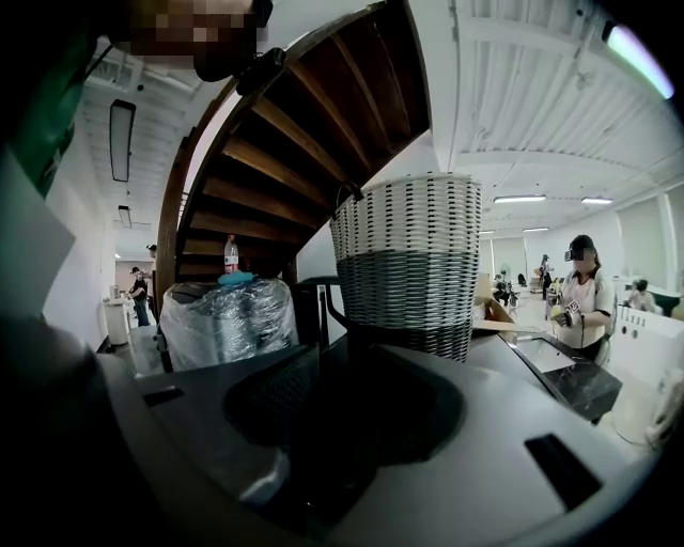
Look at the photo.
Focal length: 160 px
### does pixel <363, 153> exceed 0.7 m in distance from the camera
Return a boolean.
true

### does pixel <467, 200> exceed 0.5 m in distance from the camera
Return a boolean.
false

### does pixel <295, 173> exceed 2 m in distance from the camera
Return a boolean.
false

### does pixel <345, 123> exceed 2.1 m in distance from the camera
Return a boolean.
false

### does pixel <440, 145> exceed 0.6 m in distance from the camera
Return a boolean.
true

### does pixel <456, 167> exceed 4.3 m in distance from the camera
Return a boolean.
false

